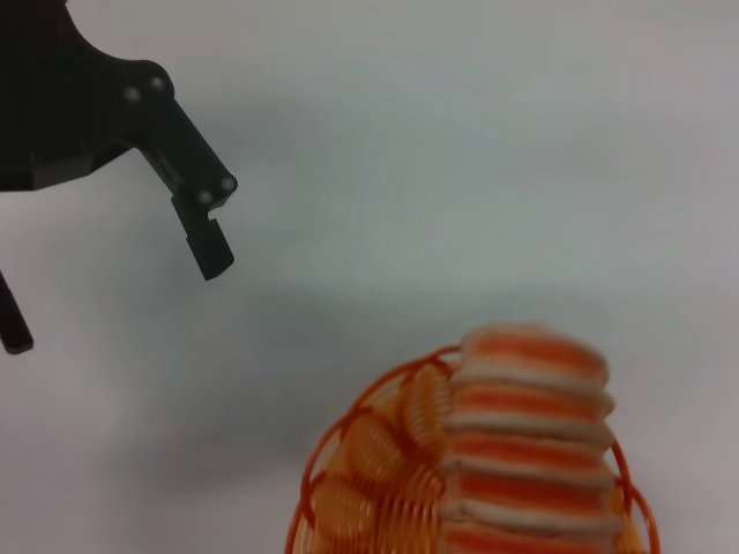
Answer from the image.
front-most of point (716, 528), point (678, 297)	point (716, 528)
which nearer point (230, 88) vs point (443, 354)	point (443, 354)
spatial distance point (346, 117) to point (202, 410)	198 mm
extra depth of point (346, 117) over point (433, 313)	70 mm
